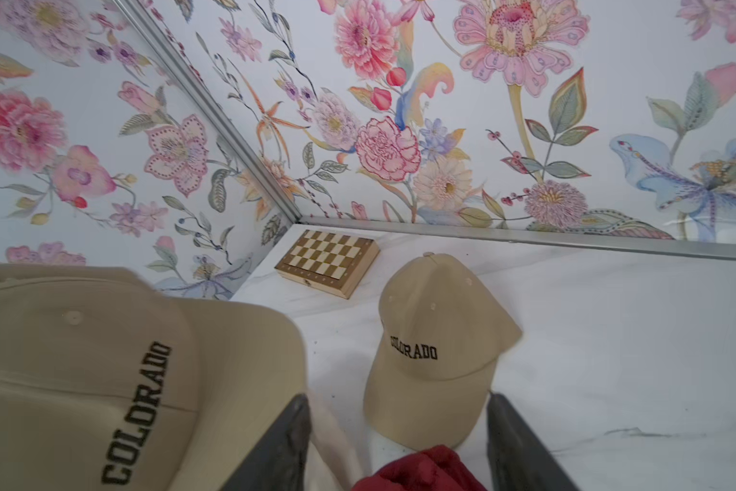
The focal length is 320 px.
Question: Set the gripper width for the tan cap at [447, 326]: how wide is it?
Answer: Roughly 15.1 centimeters.

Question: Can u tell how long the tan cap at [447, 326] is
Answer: Roughly 22.1 centimeters.

